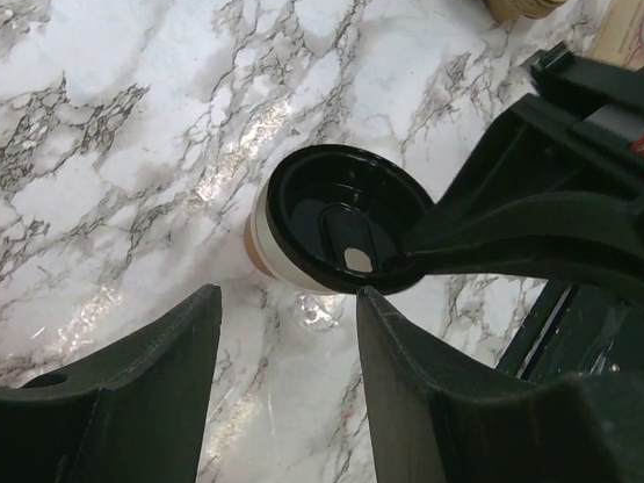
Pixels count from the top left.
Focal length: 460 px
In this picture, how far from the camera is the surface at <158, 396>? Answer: 8.4 centimeters.
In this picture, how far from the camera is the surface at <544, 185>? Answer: 16.7 centimeters.
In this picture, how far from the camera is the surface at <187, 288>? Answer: 33.0 centimeters.
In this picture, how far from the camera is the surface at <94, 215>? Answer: 31.3 centimeters.
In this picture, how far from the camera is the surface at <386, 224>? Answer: 24.2 centimeters.
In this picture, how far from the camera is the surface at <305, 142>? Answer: 37.7 centimeters.
